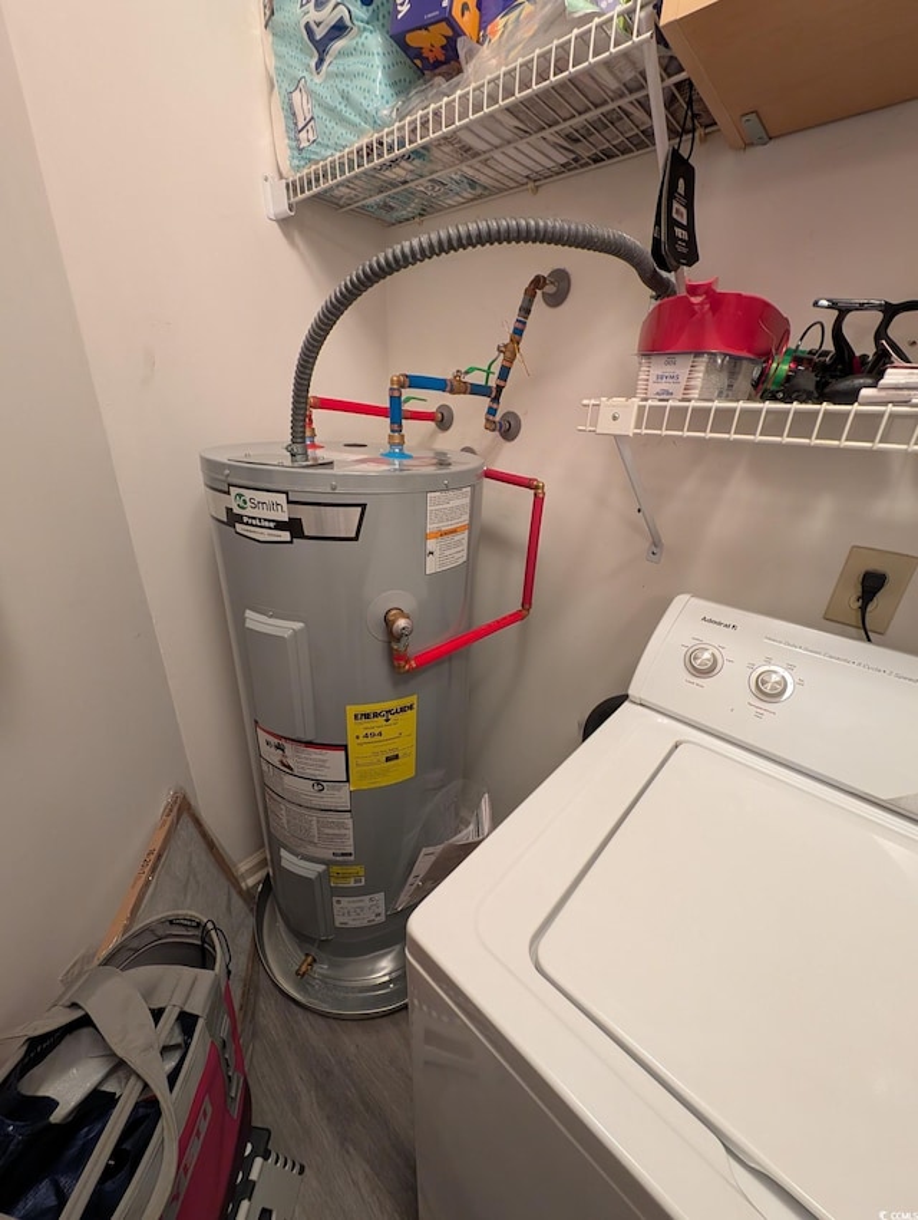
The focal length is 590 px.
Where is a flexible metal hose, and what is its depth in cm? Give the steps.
Pixel: (451, 246)
Endpoints: (301, 346), (626, 234)
Span in pixels = sqrt((626 - 301)^2 + (346 - 234)^2) = 344 px
Physical span ≈ 58.9 cm
Depth = focal length * physical span / span in pixels = 590 * 58.9 / 344 = 101.0 cm
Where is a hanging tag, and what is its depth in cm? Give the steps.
Pixel: (679, 213)
Endpoints: (676, 148), (680, 266)
Span in pixels = sqrt((680 - 676)^2 + (266 - 148)^2) = 118 px
Physical span ≈ 20.0 cm
Depth = focal length * physical span / span in pixels = 590 * 20.0 / 118 = 100.0 cm
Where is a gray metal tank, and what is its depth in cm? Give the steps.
Pixel: (343, 693)
Endpoints: (343, 1012), (347, 444)
Span in pixels = sqrt((347 - 343)^2 + (1012 - 444)^2) = 568 px
Physical span ≈ 121.0 cm
Depth = focal length * physical span / span in pixels = 590 * 121.0 / 568 = 125.7 cm
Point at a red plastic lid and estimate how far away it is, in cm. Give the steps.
Pixel: (715, 323)
Endpoints: (644, 322), (789, 326)
Span in pixels = sqrt((789 - 644)^2 + (326 - 322)^2) = 145 px
Physical span ≈ 22.9 cm
Depth = focal length * physical span / span in pixels = 590 * 22.9 / 145 = 93.2 cm
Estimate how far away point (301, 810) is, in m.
1.368
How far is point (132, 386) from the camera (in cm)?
129.1
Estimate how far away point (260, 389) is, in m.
1.514
